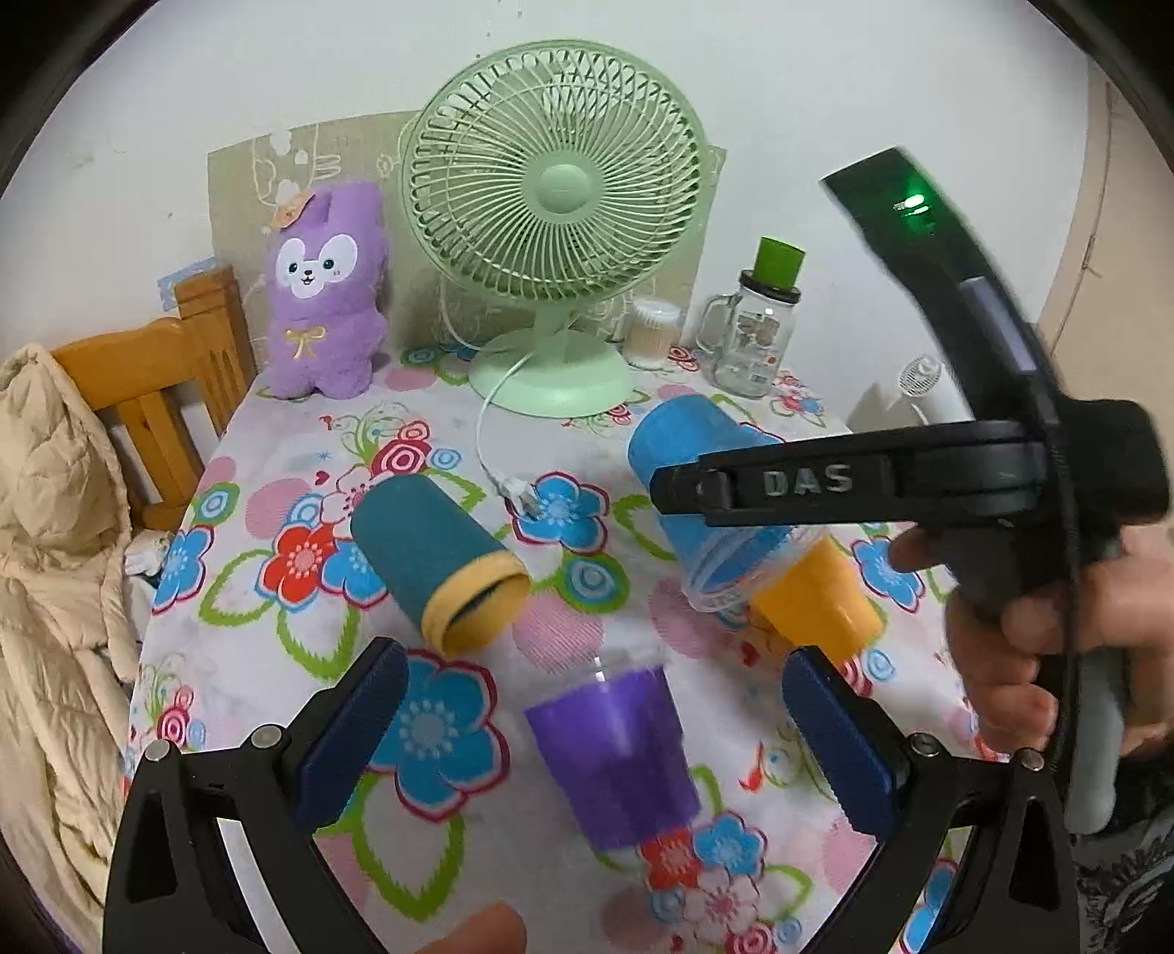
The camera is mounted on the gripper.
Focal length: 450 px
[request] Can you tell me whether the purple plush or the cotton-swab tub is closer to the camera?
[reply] the purple plush
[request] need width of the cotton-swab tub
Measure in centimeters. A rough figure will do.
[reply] about 6 centimetres
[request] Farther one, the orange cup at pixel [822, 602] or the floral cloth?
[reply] the floral cloth
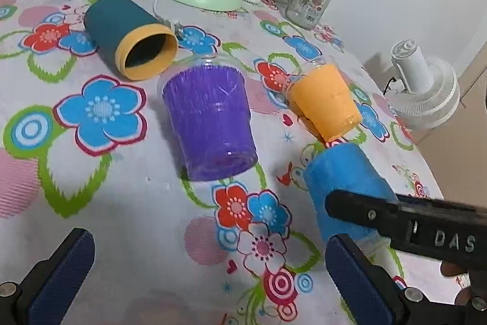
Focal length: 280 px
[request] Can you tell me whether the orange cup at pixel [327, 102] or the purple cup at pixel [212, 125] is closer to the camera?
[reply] the purple cup
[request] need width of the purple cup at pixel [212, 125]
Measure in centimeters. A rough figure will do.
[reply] about 6 centimetres
